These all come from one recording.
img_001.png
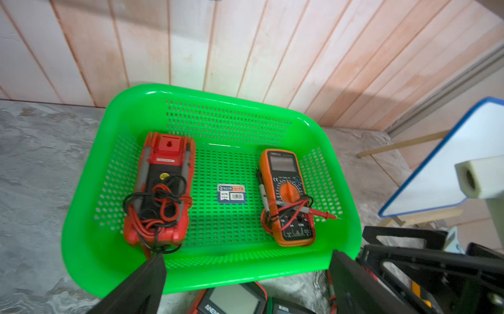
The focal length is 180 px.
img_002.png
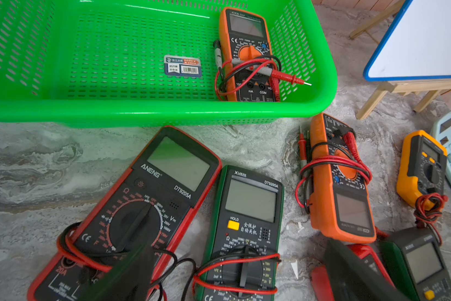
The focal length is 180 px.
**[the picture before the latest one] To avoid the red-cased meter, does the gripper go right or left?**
right

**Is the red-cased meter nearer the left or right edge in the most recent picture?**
right

